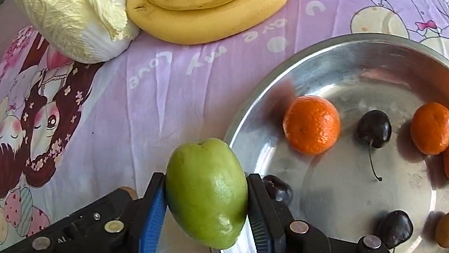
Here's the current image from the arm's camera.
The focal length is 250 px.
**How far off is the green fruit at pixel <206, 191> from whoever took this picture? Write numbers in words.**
Ten centimetres.

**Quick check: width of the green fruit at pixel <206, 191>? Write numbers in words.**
Four centimetres.

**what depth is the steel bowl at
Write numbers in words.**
Seventeen centimetres.

